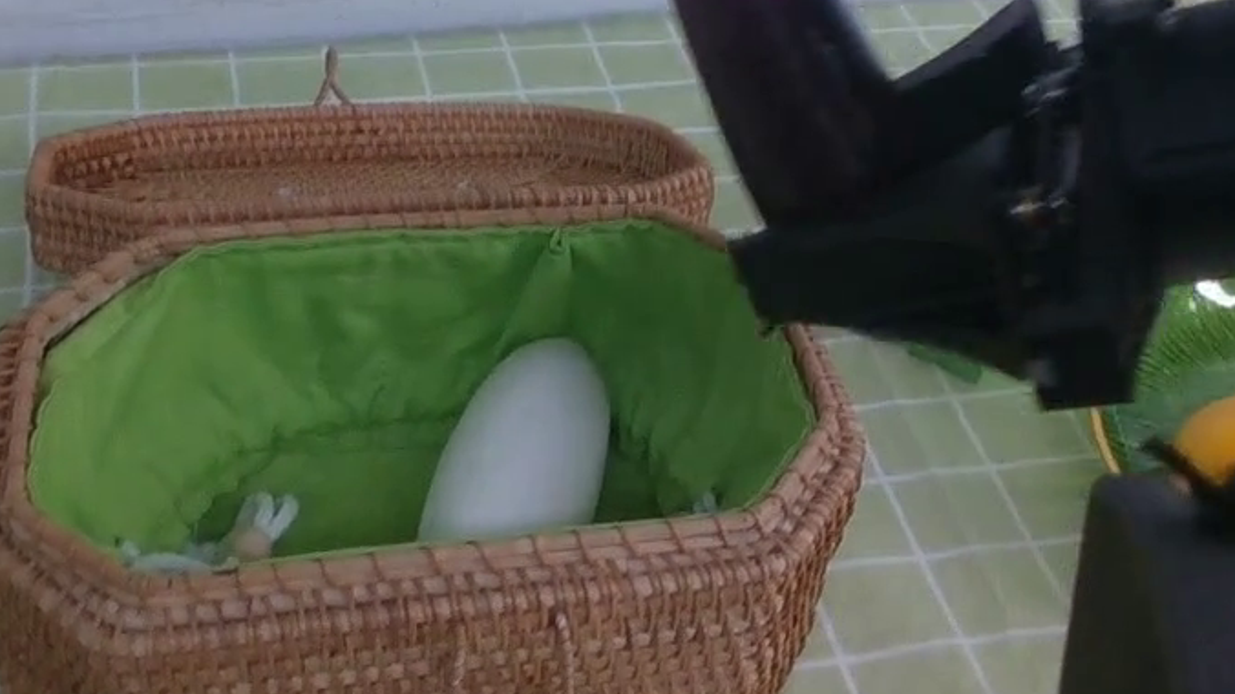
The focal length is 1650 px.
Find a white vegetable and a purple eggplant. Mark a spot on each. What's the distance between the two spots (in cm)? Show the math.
White vegetable: pixel (521, 468), depth ≈ 55.8 cm
Purple eggplant: pixel (797, 84), depth ≈ 40.6 cm
Gap in the image plane ≈ 14.1 cm
Depth gap = 55.8 − 40.6 = 15.2 cm
Total distance = √(gap in the image plane² + depth gap²) = √(14.1² + 15.2²) = 20.7 cm
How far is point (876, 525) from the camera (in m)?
0.656
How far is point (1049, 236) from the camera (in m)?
0.380
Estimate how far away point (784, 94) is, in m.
0.408
